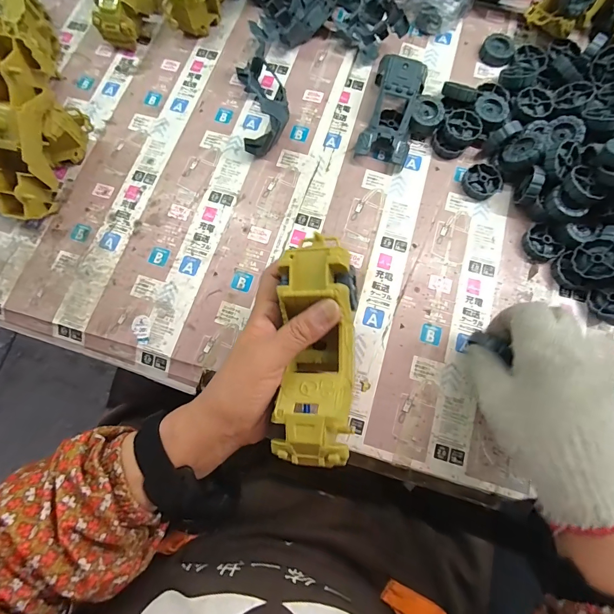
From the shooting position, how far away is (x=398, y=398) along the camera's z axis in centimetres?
33.5

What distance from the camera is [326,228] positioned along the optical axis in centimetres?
37.8

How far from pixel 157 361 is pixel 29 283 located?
16.9 centimetres

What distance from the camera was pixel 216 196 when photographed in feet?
1.283

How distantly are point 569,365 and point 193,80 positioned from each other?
19.67 inches

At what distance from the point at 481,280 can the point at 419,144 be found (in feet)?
0.572

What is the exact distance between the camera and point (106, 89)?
1.447ft

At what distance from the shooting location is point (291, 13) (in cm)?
41.0

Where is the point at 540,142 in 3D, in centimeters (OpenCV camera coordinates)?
(24.0, -16.8, 35.8)

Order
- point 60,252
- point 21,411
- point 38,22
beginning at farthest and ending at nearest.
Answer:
1. point 21,411
2. point 38,22
3. point 60,252

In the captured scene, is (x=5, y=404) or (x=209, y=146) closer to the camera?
(x=209, y=146)

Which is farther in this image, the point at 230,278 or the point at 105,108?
the point at 105,108

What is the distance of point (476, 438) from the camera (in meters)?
0.326

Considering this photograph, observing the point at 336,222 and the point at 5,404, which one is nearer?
the point at 336,222

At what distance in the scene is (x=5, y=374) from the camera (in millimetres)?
1096

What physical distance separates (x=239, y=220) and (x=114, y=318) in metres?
0.165

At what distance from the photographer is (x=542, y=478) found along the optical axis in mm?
230

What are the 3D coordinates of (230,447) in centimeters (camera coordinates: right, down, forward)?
(-5.7, 10.5, 26.1)

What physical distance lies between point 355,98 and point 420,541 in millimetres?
499

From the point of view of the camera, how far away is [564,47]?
428 mm

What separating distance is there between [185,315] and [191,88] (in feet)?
0.960

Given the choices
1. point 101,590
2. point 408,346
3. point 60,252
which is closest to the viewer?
point 101,590

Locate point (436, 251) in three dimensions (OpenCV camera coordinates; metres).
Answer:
(0.139, -0.059, 0.374)
